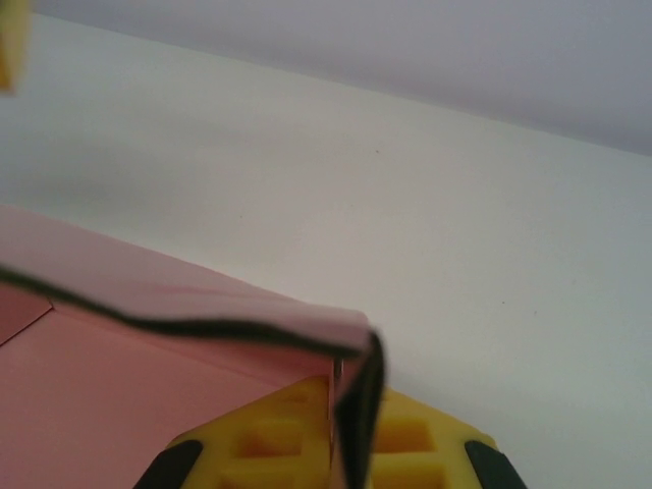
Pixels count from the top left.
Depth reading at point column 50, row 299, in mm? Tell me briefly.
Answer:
189 mm from the camera.
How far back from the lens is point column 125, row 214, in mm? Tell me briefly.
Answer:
Depth: 254 mm.
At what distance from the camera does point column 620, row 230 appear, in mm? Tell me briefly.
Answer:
It's about 323 mm away.
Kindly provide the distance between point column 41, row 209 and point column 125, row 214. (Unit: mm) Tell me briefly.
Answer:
roughly 50 mm
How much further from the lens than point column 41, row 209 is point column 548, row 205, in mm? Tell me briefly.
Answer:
I'd say 93 mm.
